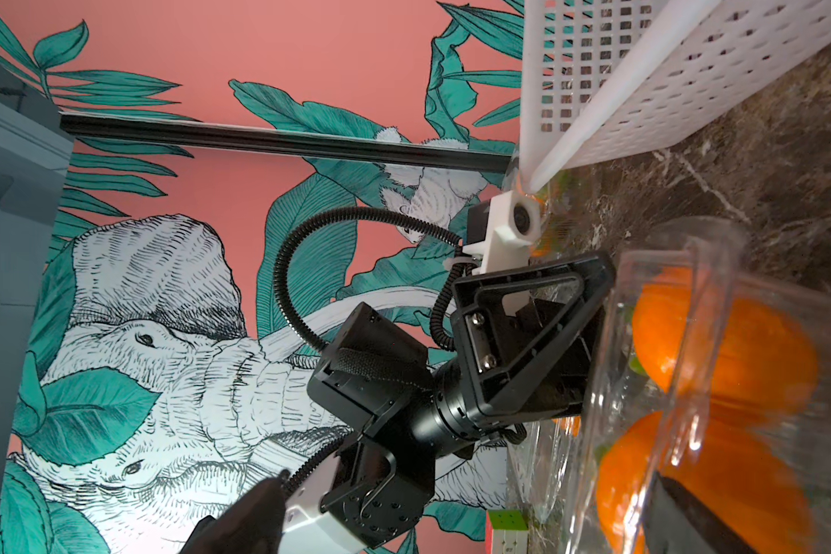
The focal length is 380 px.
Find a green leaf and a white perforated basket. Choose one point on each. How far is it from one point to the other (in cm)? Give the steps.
Green leaf: at (100, 405), depth ≈ 73.9 cm
White perforated basket: at (670, 15), depth ≈ 10.9 cm
Gap across the image ≈ 81.5 cm
Depth gap = 73.9 - 10.9 = 63.0 cm
Total distance = sqrt(gap across the image^2 + depth gap^2) = sqrt(81.5^2 + 63.0^2) = 103.0 cm
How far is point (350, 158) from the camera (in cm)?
84.7
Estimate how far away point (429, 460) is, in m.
0.267
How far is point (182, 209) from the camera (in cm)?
80.5
